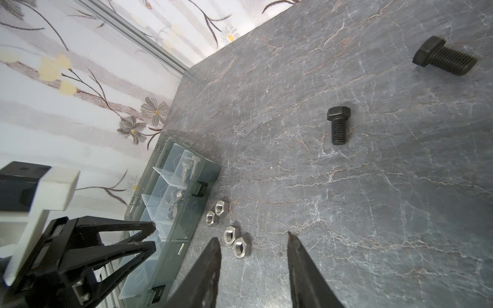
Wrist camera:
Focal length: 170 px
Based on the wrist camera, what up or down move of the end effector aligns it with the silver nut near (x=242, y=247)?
Down: 149 mm

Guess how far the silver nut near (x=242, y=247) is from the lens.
254 mm

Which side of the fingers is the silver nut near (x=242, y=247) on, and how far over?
Left: 13 mm

